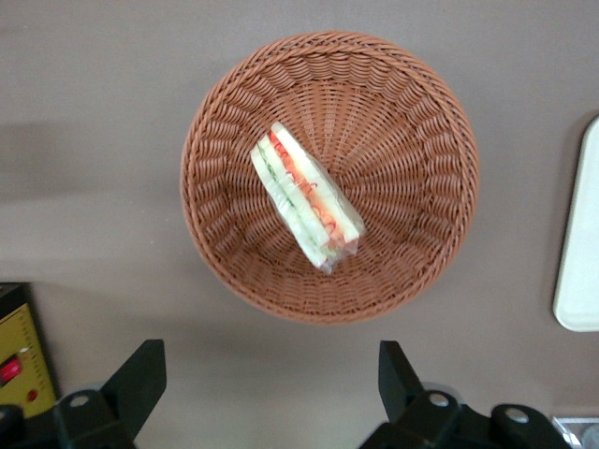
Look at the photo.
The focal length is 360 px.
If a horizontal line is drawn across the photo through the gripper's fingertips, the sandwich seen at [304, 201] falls above it.
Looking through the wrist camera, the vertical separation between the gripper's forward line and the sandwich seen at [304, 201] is 2.0 in up.
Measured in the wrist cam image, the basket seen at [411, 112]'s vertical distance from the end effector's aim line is 5.3 in up.
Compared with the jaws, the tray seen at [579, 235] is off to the right.
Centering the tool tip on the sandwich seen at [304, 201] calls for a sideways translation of 0.6 in right.
